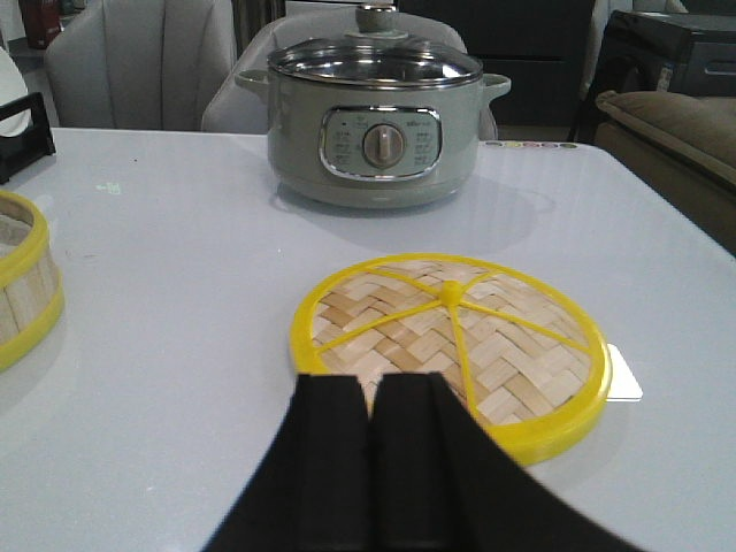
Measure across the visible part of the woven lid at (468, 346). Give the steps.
Real size ≈ 21.4 cm
Edge pixels: (315, 288), (604, 399)
Size in pixels = √((604 - 315)² + (399 - 288)²) = 310 px
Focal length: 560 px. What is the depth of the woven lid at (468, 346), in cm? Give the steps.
Distance = focal length · real size / size in pixels = 560 · 21.4 / 310 = 38.7 cm
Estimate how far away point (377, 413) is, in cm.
10.1
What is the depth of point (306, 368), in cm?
35.8
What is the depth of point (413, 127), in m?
0.549
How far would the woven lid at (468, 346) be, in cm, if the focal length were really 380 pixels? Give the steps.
Distance = focal length · real size / size in pixels = 380 · 21.4 / 310 = 26.2 cm
